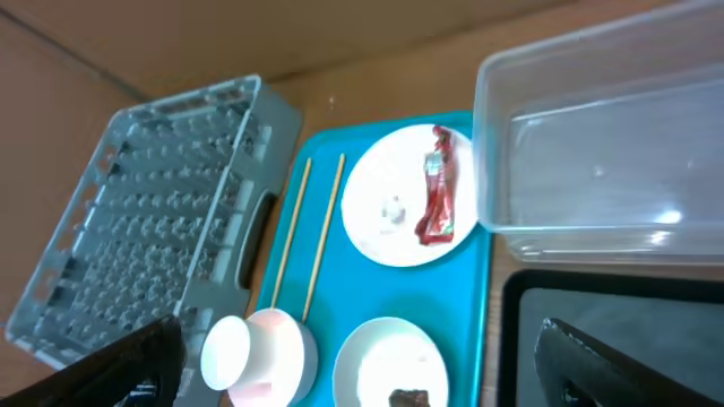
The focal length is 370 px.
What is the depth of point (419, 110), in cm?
51.9
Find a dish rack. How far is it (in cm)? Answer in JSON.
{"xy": [152, 248], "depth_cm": 67.7}
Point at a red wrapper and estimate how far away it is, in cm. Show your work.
Pixel: (436, 225)
Edges: (433, 242), (441, 126)
Apparent span = √((441 - 433)² + (242 - 126)²) = 116 px
Physical span ≈ 14.0 cm
Distance = focal length × physical span / apparent span = 370 × 14.0 / 116 = 44.7 cm
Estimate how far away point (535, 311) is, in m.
0.346
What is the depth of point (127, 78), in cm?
87.5
